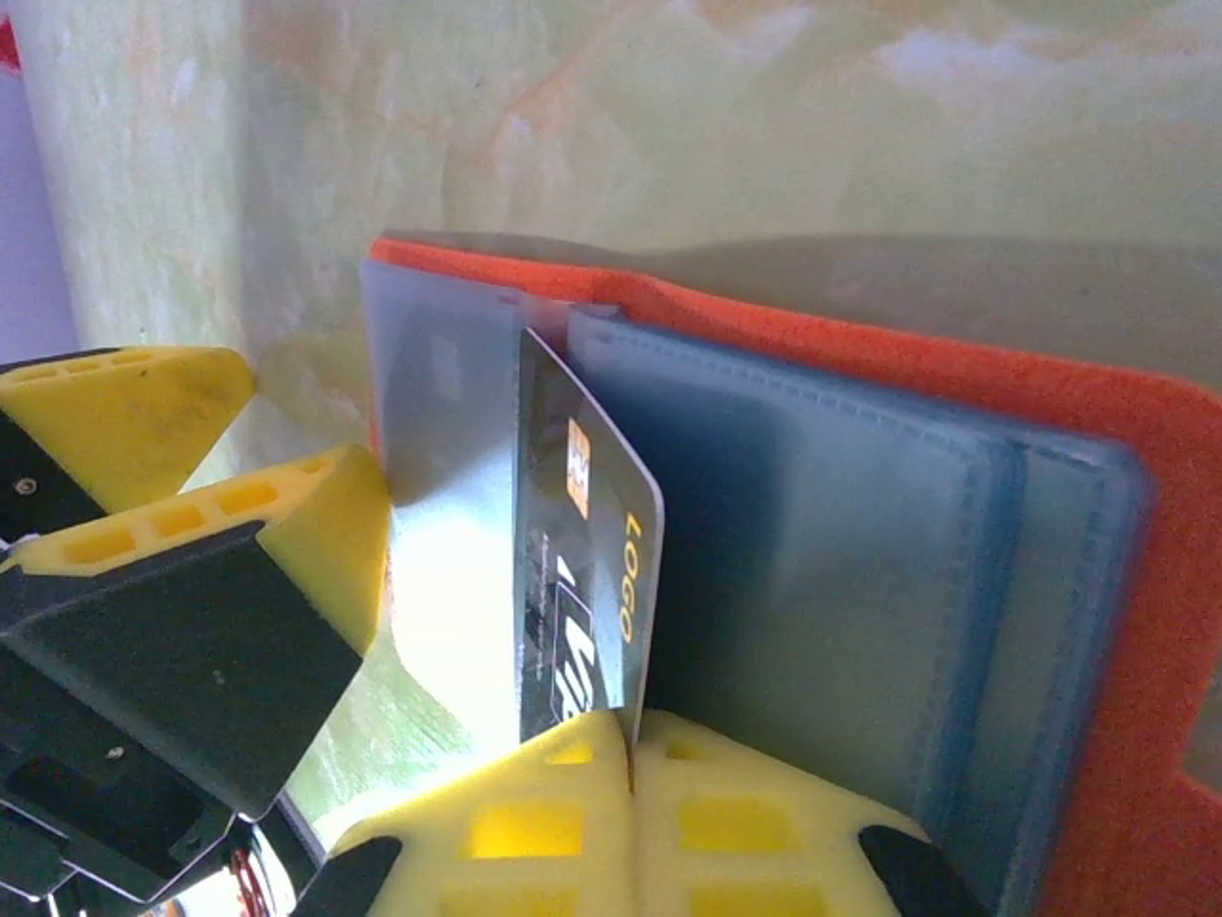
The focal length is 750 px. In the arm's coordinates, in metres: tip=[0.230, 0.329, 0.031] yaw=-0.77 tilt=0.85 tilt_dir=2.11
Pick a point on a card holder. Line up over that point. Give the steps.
Card holder: at (837, 545)
Where the gripper would land: (695, 713)
Gap right in the picture ≈ 0.020 m
Gap up in the picture ≈ 0.029 m
Picture right, in the arm's axes = (cos(yaw), sin(yaw)) = (cos(-0.77), sin(-0.77)) = (0.718, -0.696)
Picture up, in the arm's axes = (-sin(yaw), cos(yaw)) = (0.696, 0.718)
Move = gap right × picture right + gap up × picture up = 0.020 × (0.718, -0.696) + 0.029 × (0.696, 0.718) = (0.035, 0.007) m
New position = tip + move = (0.230, 0.329) + (0.035, 0.007) = (0.265, 0.336) m
Distance to move = √(0.035² + 0.007²) = 0.036 m
Lined up already (within 0.02 m)? 0.036 ≥ 0.02, so no
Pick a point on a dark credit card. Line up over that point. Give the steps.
Dark credit card: at (587, 524)
Where the gripper would land: (695, 713)
Gap right in the picture ≈ -0.014 m
Gap up in the picture ≈ 0.025 m
Picture right, in the arm's axes = (cos(yaw), sin(yaw)) = (cos(-0.77), sin(-0.77)) = (0.718, -0.696)
Picture up, in the arm's axes = (-sin(yaw), cos(yaw)) = (0.696, 0.718)
Move = gap right × picture right + gap up × picture up = -0.014 × (0.718, -0.696) + 0.025 × (0.696, 0.718) = (0.007, 0.028) m
New position = tip + move = (0.230, 0.329) + (0.007, 0.028) = (0.237, 0.357) m
Distance to move = √(0.007² + 0.028²) = 0.029 m
Lined up already (within 0.02 m)? 0.029 ≥ 0.02, so no
